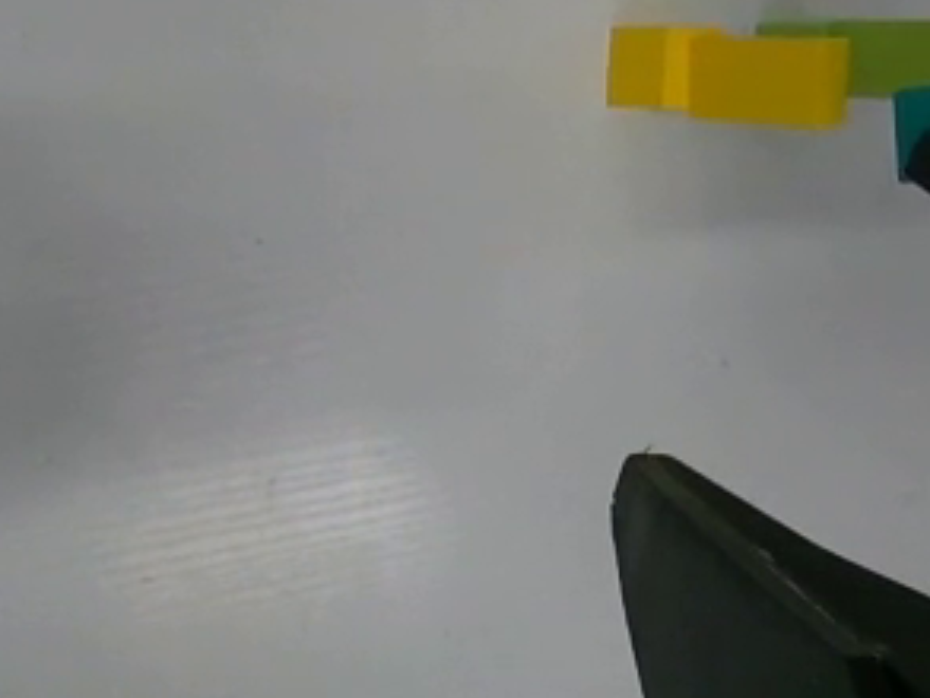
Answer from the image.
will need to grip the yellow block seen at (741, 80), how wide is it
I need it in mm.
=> 23 mm
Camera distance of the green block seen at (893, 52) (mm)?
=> 395 mm
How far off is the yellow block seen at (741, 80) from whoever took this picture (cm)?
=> 36.6 cm
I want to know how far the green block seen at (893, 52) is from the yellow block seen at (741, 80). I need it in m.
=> 0.067 m
